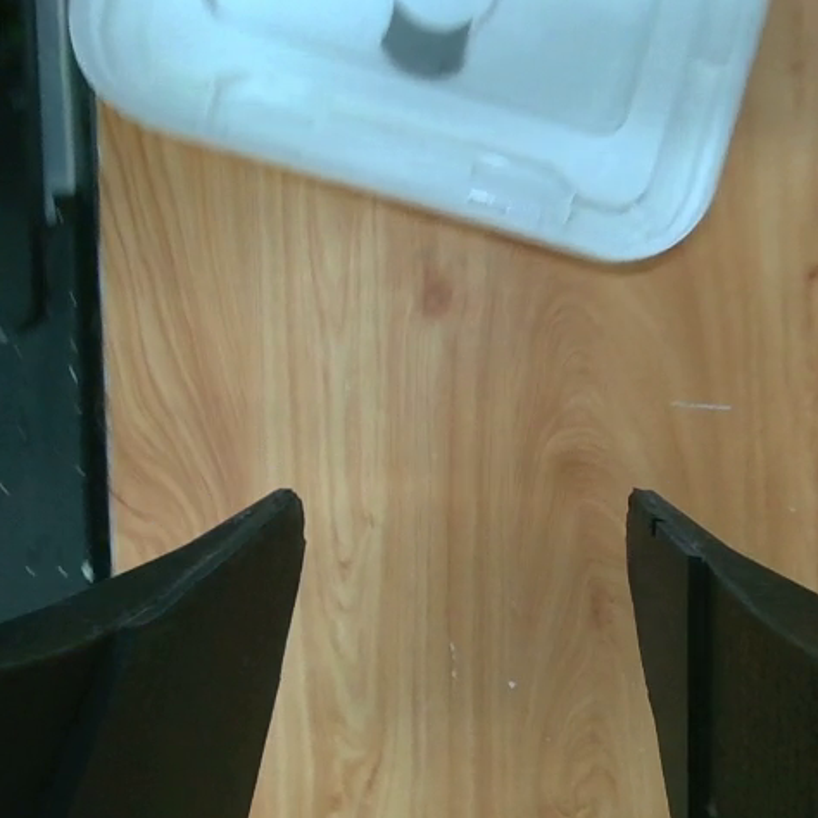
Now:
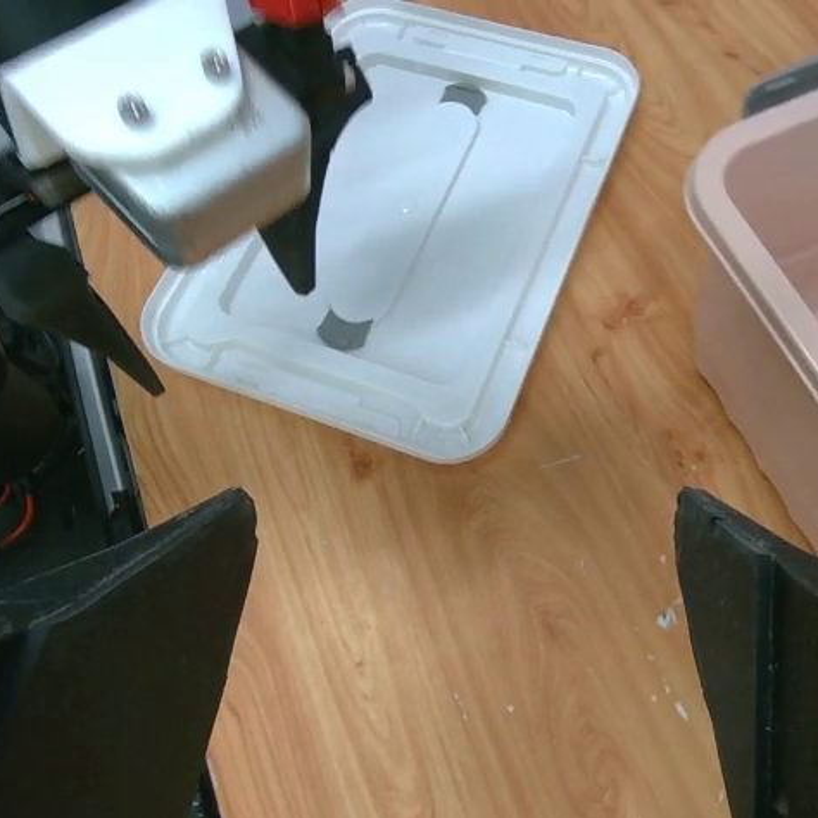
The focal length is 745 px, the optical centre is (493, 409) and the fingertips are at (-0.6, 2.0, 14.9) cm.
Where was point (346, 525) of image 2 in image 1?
[385, 371]
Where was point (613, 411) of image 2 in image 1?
[799, 364]
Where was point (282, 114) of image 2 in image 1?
out of view
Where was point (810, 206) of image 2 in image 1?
out of view
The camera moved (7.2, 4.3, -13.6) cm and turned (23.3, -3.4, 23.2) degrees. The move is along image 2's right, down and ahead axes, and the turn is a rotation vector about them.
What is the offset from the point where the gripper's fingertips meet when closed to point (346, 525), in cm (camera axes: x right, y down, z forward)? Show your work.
Match in image 1: (385, 371)
Lens distortion: small
Corrected for the turn = (385, 371) rotated by (-23.3, 3.4, -23.2) degrees = (480, 718)
Shift in y = 718 - 525 = 193 px
Pixels from centre = 718 - 409 = 309 px
Depth = (focal length × move down - pixels from centre × move ahead) / shift = (745 × 4.3 - 309 × (-13.6)) / 193 = (3203.5 - (-4202.4)) / 193 = 7405.9 / 193 = 38.4 cm
Right of the camera = (x - centre x) × depth / focal length = (346 - 493) × 38.4 / 745 = -7.6 cm
Down from the camera = (y - centre y) × depth / focal length = (525 - 409) × 38.4 / 745 = 6.0 cm
Offset = (right, down, depth) - fingertips = (-7.6, 6.0, 38.4) - (-0.6, 2.0, 14.9) = (-7.0, 4.0, 23.5) cm
Between the fingers? no
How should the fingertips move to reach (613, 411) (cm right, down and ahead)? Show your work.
Match in image 1: (799, 364)
Lens distortion: small
Corrected for the turn = (799, 364) rotated by (-23.3, 3.4, -23.2) degrees = (877, 534)
Shift in x = 877 - 613 = 264 px
Pixels from centre = 877 - 493 = 384 px
Depth = (focal length × move right - pixels from centre × move ahead) / shift = (745 × 7.2 - 384 × (-13.6)) / 264 = (5364 - (-5222.4)) / 264 = 10586.4 / 264 = 40.1 cm
Right of the camera = (x - centre x) × depth / focal length = (613 - 493) × 40.1 / 745 = 6.5 cm
Down from the camera = (y - centre y) × depth / focal length = (411 - 409) × 40.1 / 745 = 0.1 cm
Offset = (right, down, depth) - fingertips = (6.5, 0.1, 40.1) - (-0.6, 2.0, 14.9) = (7.1, -1.9, 25.2) cm
Between the fingers? no
